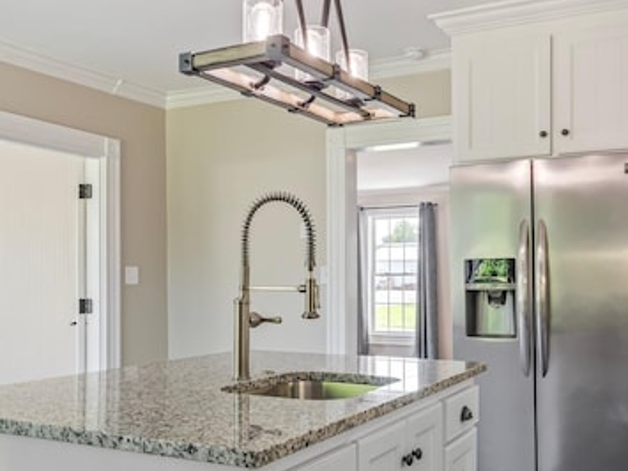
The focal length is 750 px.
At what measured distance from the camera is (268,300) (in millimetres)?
4814

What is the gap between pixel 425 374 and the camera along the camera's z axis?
224 cm

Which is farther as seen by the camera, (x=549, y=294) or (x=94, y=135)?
(x=94, y=135)

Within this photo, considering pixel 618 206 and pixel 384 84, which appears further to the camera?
pixel 384 84

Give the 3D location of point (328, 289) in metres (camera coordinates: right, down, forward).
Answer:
(0.09, 0.33, 4.51)

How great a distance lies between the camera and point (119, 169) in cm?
482

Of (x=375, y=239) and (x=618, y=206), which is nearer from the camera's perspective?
(x=618, y=206)

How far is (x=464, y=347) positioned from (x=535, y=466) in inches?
23.6

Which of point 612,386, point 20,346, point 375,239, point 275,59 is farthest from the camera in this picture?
point 375,239

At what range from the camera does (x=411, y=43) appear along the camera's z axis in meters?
4.03

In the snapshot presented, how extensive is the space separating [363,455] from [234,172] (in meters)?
3.44

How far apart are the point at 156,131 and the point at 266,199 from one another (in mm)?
3124

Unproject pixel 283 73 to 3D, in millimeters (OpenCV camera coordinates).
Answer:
(-78, -418, 1960)

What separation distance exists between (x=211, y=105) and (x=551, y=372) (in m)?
2.88

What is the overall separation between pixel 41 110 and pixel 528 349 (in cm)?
297

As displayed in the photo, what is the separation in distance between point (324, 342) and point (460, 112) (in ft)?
5.51

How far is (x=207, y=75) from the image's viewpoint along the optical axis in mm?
1951

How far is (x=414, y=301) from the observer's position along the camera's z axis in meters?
9.17

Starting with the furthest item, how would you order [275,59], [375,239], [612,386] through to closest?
[375,239], [612,386], [275,59]

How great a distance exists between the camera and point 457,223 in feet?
11.5

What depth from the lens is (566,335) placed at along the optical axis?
3.25 metres

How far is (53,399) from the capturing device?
180 centimetres

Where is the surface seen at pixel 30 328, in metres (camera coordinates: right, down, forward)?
(-2.31, 0.76, 6.08)
